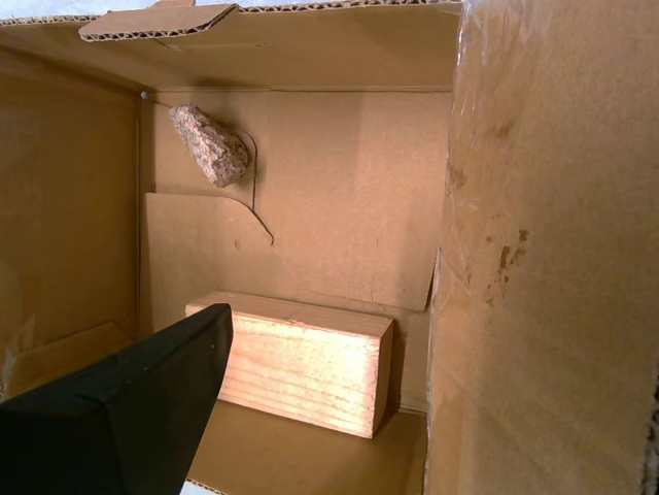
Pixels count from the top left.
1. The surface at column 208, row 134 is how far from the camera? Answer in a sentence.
The camera is separated from the surface at column 208, row 134 by 23.2 cm.
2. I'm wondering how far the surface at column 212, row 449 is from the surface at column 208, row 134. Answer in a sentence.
A string stretched from the surface at column 208, row 134 to the surface at column 212, row 449 would measure 17.2 cm.
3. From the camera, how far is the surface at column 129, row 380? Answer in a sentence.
The surface at column 129, row 380 has a depth from the camera of 6.2 cm.
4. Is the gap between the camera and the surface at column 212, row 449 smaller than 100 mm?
No.
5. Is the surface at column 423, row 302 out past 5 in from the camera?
Yes.
